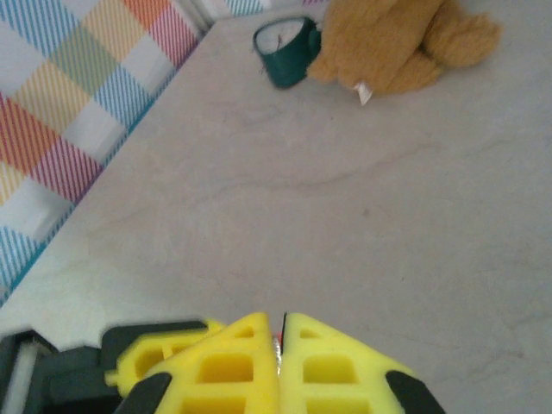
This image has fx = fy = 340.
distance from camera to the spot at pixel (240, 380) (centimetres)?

7.2 centimeters

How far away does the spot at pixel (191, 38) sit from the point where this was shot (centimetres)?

73.9 centimeters

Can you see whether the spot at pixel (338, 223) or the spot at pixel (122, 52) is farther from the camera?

the spot at pixel (122, 52)

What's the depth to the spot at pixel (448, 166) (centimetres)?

30.1 centimeters

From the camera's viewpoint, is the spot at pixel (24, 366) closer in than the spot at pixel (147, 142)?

yes

